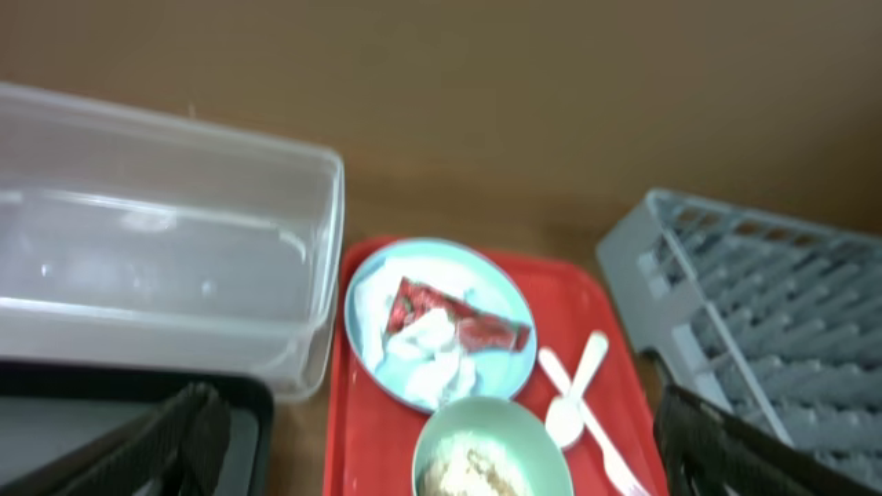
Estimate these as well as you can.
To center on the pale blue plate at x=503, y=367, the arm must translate right.
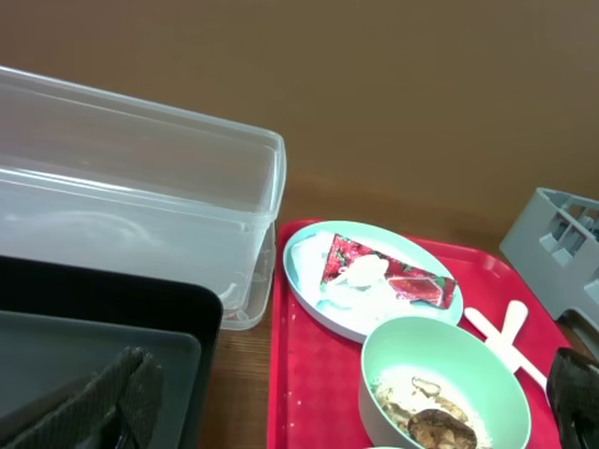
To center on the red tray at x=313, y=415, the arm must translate left.
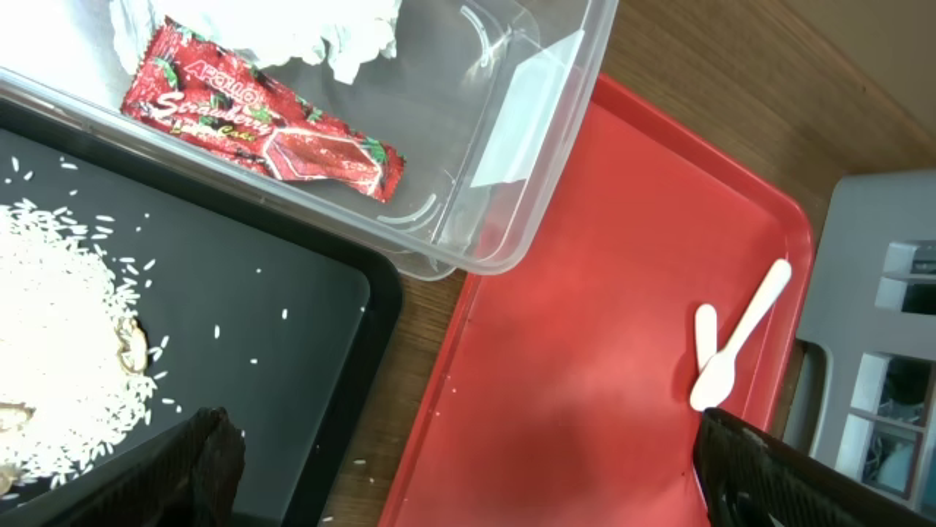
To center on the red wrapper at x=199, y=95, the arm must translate left.
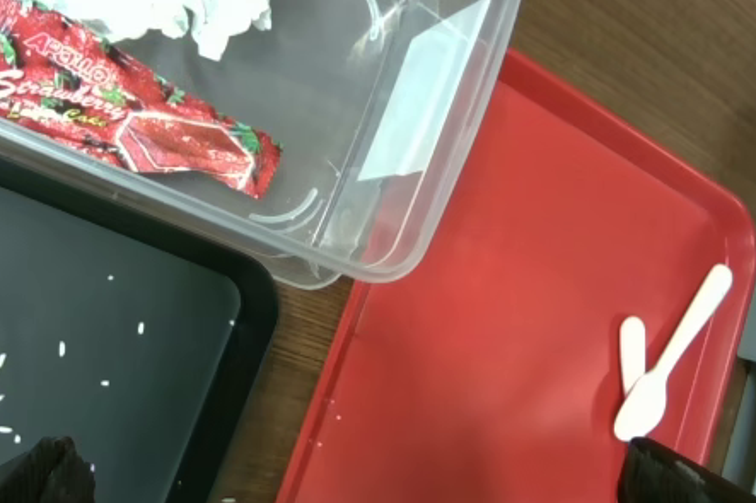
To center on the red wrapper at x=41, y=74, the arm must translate left.
